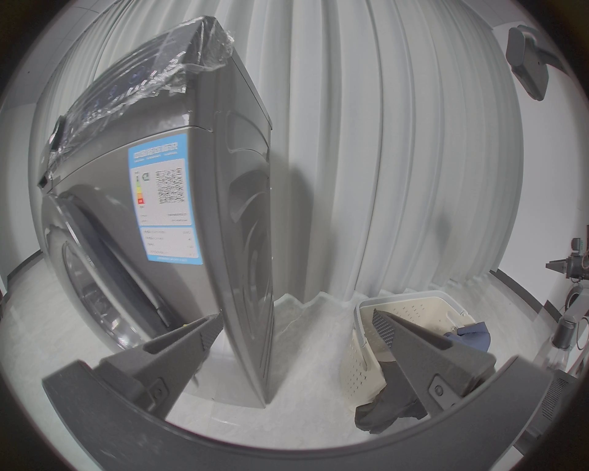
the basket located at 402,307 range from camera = 0.439 m
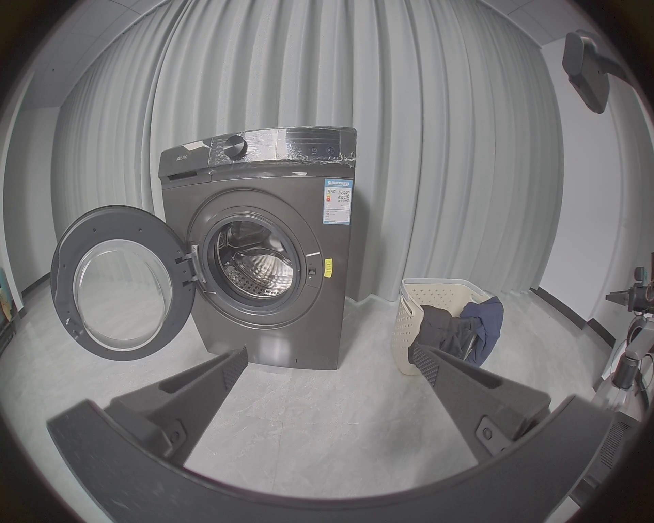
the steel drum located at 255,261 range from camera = 0.804 m
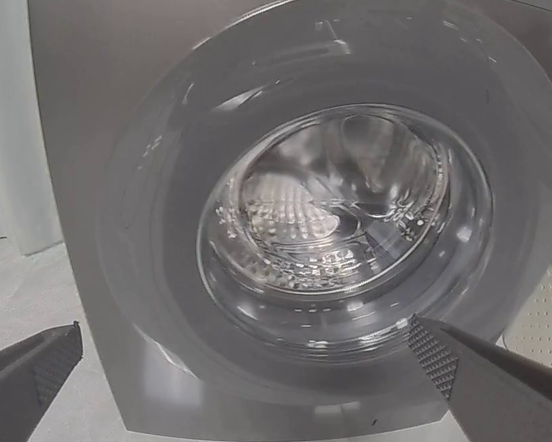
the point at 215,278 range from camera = 0.382 m
